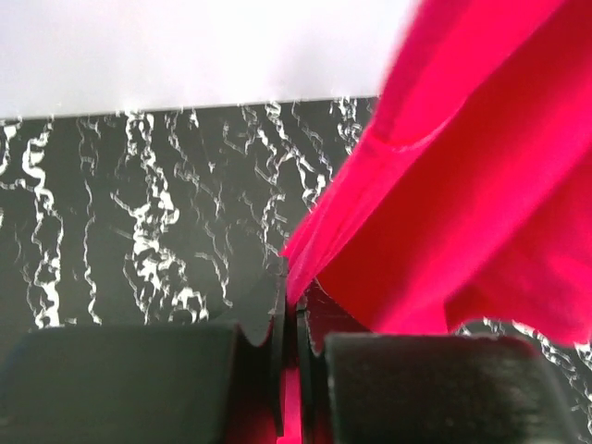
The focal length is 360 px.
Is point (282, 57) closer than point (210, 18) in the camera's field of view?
No

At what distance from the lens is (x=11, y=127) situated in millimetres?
481

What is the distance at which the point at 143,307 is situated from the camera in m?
0.38

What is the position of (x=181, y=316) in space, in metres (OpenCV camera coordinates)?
(-0.123, 0.097, 0.382)

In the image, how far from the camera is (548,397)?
30 millimetres

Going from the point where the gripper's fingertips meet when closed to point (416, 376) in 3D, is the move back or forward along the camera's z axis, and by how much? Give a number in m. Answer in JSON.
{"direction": "back", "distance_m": 0.114}

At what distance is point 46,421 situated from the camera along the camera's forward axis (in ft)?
0.09

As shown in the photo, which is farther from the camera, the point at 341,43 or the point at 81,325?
the point at 341,43

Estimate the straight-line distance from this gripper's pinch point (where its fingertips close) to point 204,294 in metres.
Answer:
0.28

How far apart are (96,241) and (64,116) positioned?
0.23 meters

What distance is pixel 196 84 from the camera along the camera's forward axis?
1.780 ft

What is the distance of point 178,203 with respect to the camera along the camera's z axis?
46.4 cm

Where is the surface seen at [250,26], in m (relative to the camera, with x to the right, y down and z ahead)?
(-0.065, -0.274, 0.493)

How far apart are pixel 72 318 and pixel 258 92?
1.388 ft

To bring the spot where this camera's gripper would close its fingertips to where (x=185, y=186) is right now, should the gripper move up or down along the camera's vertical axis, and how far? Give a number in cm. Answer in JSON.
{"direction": "up", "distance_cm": 7.2}

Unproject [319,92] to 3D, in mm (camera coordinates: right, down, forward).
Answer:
(39, -236, 637)

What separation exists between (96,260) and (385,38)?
0.54 metres

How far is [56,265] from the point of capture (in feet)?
1.27

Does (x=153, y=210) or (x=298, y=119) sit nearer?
(x=153, y=210)

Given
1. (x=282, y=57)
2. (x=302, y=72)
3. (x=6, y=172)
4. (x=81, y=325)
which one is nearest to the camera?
(x=81, y=325)

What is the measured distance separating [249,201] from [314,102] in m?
0.26

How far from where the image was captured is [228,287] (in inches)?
16.22

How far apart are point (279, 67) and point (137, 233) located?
1.099 ft

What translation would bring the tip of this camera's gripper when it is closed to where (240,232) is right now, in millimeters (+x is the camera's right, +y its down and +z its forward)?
(-71, -10, 308)

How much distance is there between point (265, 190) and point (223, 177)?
6.2cm

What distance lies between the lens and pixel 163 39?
18.43 inches

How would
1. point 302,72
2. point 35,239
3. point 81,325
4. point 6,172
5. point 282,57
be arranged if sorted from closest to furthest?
point 81,325, point 35,239, point 6,172, point 282,57, point 302,72
